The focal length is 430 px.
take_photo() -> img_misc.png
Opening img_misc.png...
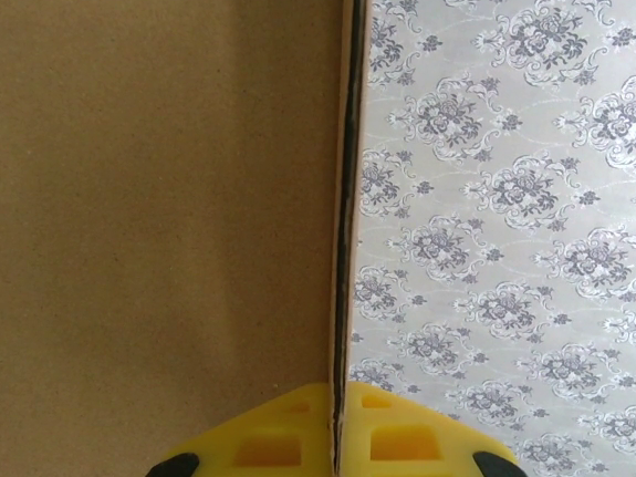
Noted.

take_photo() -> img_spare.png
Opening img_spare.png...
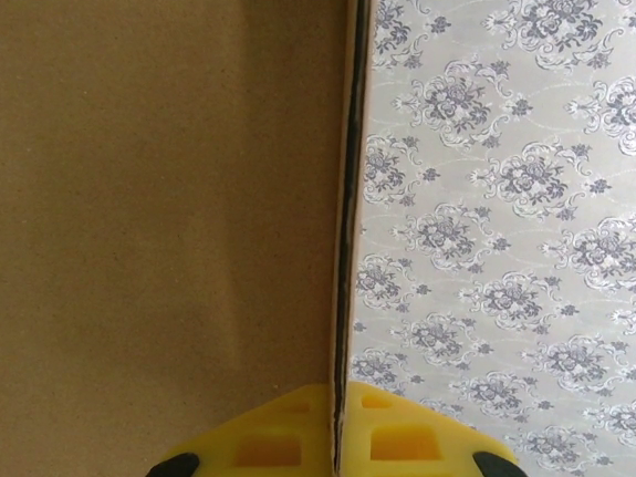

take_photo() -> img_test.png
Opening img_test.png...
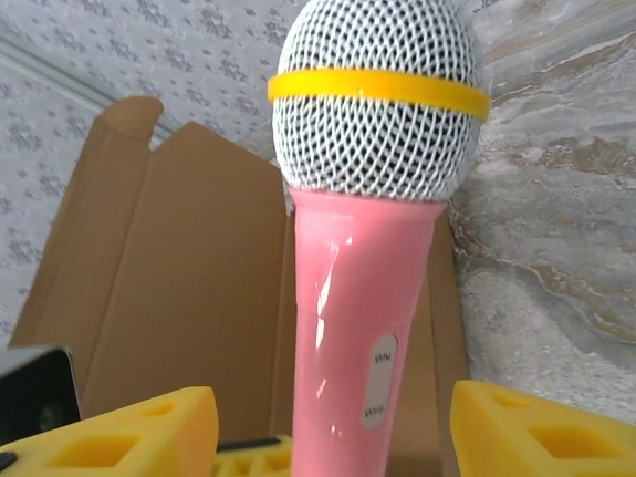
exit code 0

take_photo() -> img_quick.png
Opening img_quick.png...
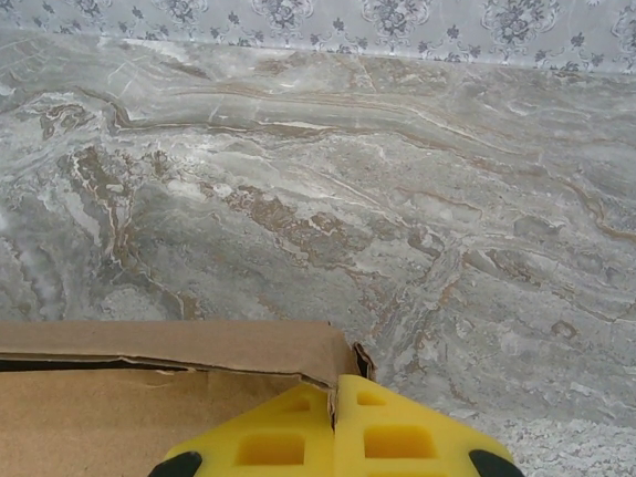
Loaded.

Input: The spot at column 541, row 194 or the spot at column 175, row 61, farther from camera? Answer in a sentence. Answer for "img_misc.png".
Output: In terms of distance to the camera, between the spot at column 541, row 194 and the spot at column 175, row 61 the larger belongs to the spot at column 541, row 194.
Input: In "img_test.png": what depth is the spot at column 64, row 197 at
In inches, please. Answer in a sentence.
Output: Looking through the camera, the spot at column 64, row 197 is about 12.7 in away.
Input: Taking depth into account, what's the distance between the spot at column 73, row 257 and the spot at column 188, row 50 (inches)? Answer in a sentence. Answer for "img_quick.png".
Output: Measured in 3D, the distance from the spot at column 73, row 257 to the spot at column 188, row 50 is 10.3 in.
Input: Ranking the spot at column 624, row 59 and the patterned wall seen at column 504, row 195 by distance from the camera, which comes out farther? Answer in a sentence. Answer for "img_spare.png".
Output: When the spot at column 624, row 59 and the patterned wall seen at column 504, row 195 are compared by camera distance, the farther is the patterned wall seen at column 504, row 195.
